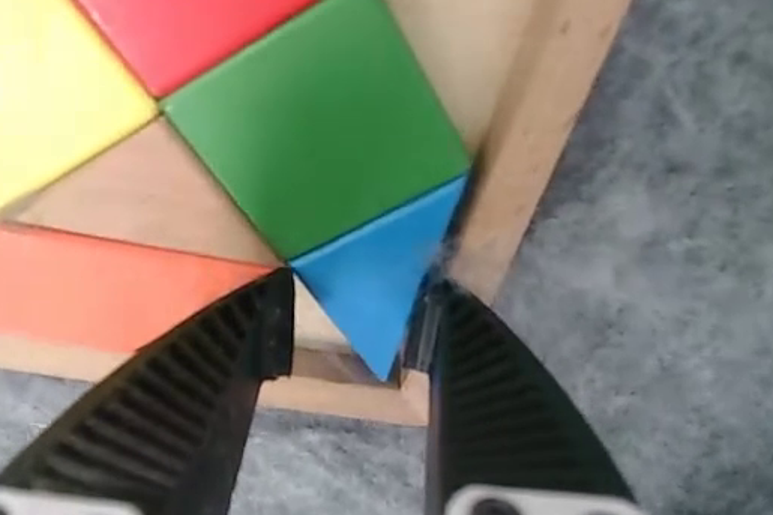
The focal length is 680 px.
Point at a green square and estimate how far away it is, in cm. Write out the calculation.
Pixel: (323, 129)
Endpoints: (223, 184), (420, 69)
Apparent span = √((420 − 223)² + (184 − 69)²) = 228 px
Physical span ≈ 4.0 cm
Depth = focal length × physical span ÷ apparent span = 680 × 4.0 ÷ 228 = 11.9 cm
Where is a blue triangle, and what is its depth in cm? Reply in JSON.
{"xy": [363, 277], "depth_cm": 12.9}
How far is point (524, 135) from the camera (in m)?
0.11
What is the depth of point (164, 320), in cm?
14.0
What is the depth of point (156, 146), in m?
0.12
